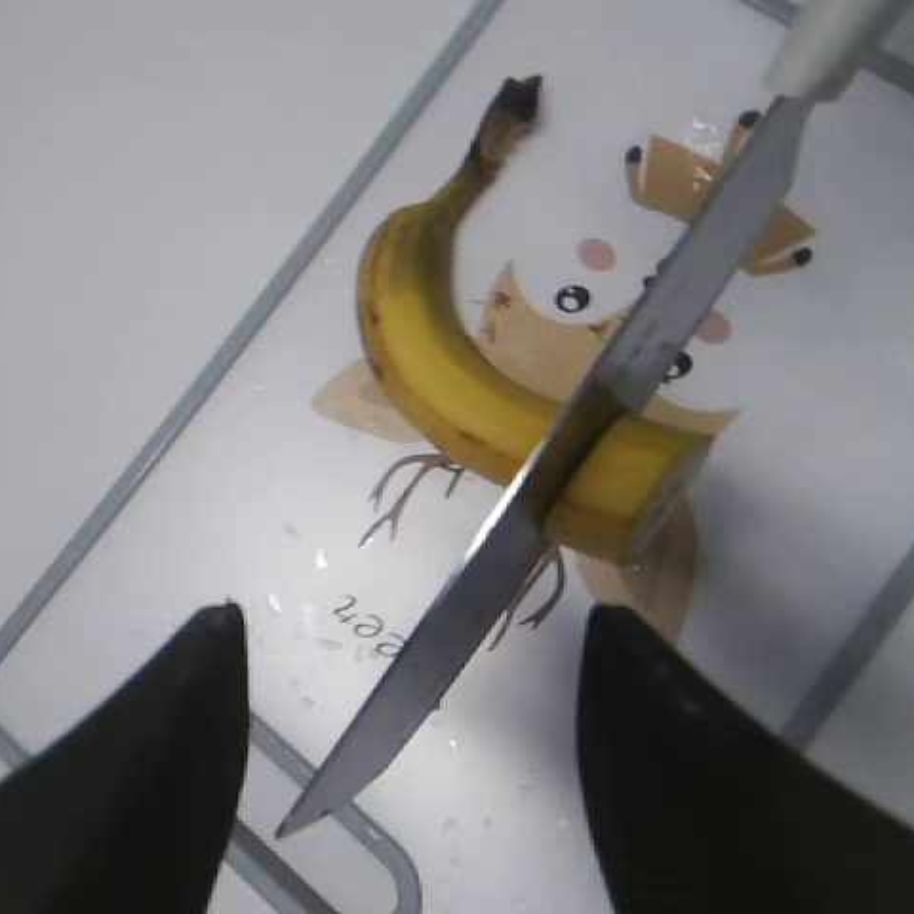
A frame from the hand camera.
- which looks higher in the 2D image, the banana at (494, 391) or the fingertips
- the banana at (494, 391)
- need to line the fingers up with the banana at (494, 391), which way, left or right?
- right
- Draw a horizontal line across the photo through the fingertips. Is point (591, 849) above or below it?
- below
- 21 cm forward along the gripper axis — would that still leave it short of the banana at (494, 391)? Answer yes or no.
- no
